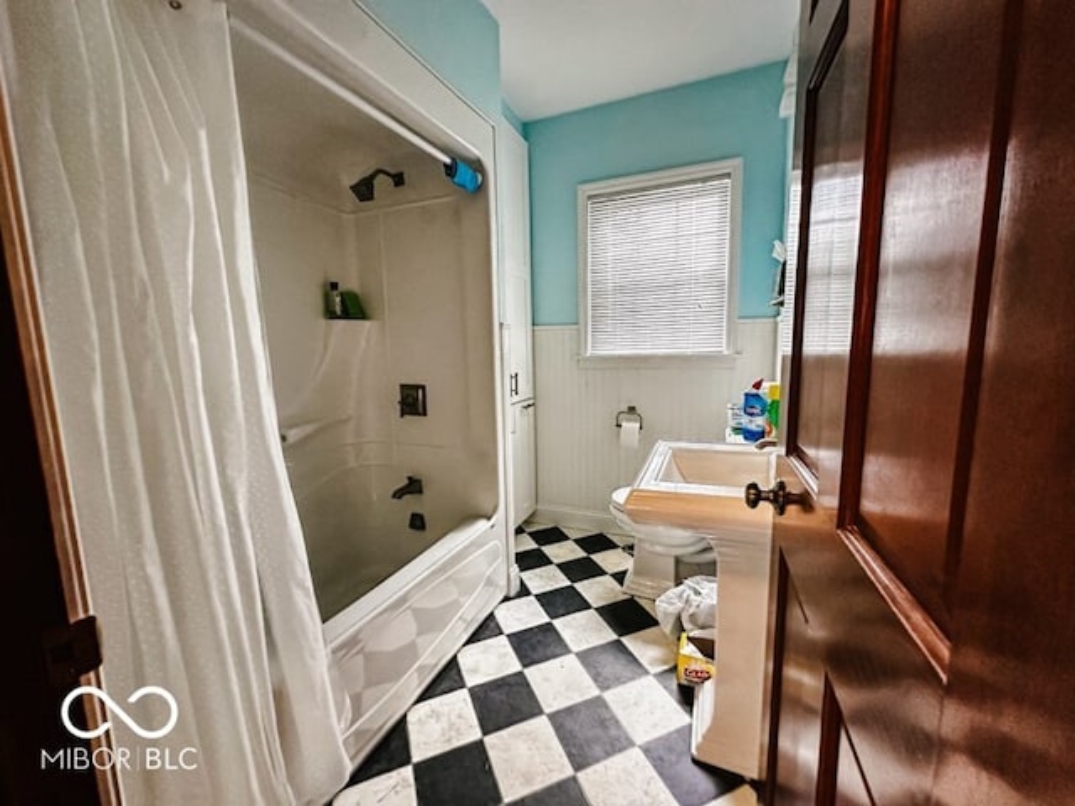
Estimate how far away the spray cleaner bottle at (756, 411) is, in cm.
168.9
